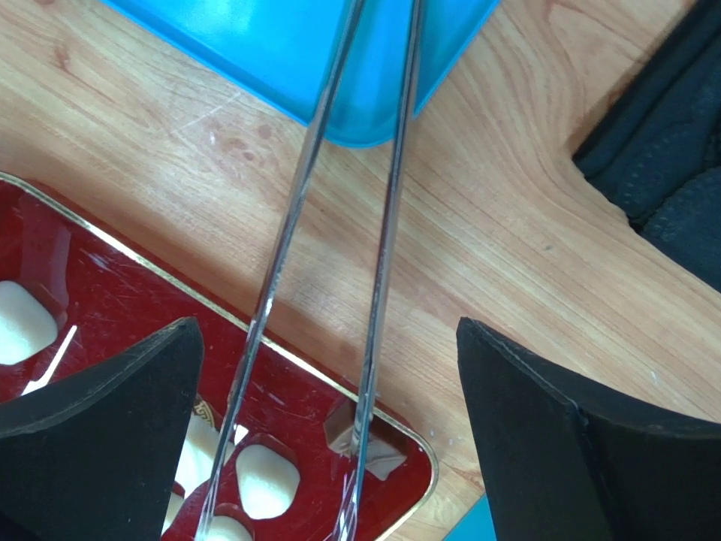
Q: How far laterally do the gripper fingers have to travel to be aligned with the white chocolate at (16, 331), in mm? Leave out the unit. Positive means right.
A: -130
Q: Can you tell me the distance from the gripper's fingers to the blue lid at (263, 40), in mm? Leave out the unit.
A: 101
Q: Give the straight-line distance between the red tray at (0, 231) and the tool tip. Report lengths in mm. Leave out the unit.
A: 149
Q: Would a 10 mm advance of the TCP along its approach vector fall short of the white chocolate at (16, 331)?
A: Yes.
